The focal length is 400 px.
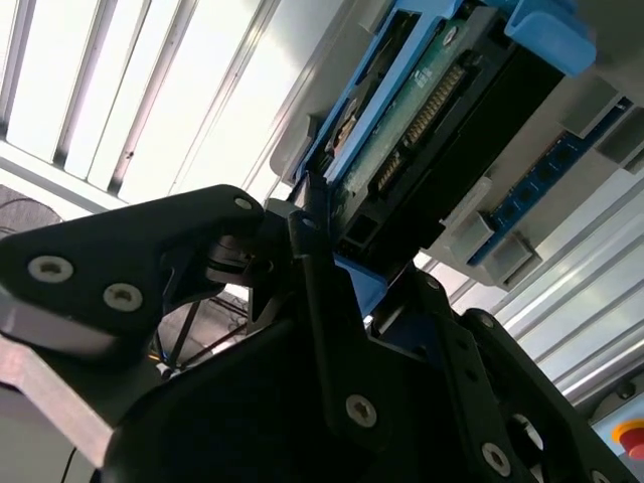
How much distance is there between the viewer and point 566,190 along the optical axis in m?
0.280

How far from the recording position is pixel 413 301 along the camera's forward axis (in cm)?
11.6

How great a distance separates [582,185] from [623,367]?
0.730 ft

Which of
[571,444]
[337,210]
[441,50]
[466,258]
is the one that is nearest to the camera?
[571,444]

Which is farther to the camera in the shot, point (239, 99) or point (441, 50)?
point (239, 99)

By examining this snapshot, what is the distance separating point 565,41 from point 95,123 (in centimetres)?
27.7

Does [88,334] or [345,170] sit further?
[345,170]

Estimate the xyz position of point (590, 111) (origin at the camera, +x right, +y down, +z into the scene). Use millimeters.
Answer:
(163, -78, 238)

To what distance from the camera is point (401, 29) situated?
0.541 ft

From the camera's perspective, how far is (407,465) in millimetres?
66

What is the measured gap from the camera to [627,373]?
1.264 ft

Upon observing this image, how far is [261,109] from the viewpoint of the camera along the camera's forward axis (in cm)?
26.2

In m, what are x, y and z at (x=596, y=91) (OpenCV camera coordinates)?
(0.167, -0.090, 0.238)

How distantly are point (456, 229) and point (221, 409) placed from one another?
0.259m

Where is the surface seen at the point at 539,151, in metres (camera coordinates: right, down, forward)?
(0.146, -0.059, 0.264)

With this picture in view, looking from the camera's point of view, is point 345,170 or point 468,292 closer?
point 345,170

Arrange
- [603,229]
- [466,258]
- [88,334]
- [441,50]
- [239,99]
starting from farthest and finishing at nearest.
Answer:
[603,229]
[466,258]
[239,99]
[441,50]
[88,334]

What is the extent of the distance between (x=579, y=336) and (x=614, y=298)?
0.158 ft

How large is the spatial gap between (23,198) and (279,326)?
1.488 m

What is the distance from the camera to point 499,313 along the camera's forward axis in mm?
351

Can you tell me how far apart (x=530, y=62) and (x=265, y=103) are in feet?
0.629

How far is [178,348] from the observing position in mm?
1220

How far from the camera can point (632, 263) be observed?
32.0 cm
